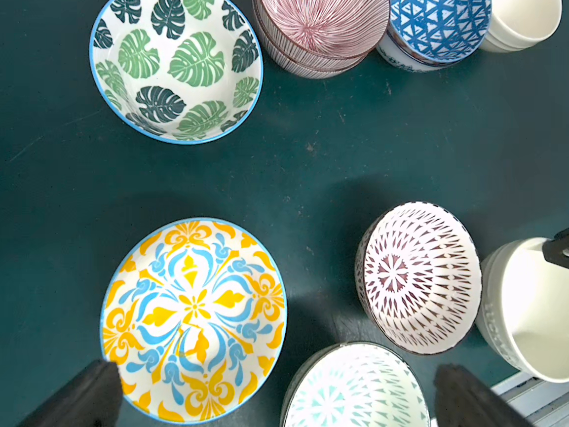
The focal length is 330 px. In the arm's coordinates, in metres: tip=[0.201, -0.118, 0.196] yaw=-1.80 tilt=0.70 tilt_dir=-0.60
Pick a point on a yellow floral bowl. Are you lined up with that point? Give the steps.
Yellow floral bowl: at (192, 320)
Going straight down, the gripper lands at: (213, 304)
Gap right in the image ≈ -0.016 m
Gap up in the image ≈ -0.011 m
Image right, in the arm's axes = (cos(yaw), sin(yaw)) = (cos(-1.80), sin(-1.80)) = (-0.227, -0.974)
Image up, in the arm's axes = (-sin(yaw), cos(yaw)) = (0.974, -0.227)
Move = gap right × image right + gap up × image up = -0.016 × (-0.227, -0.974) + (-0.011) × (0.974, -0.227) = (-0.007, 0.018) m
New position = tip + move = (0.201, -0.118) + (-0.007, 0.018) = (0.194, -0.100) m
Distance to move = √((-0.007)² + 0.018²) = 0.019 m
Lined up (within 0.02 m)? 0.019 < 0.02, so yes
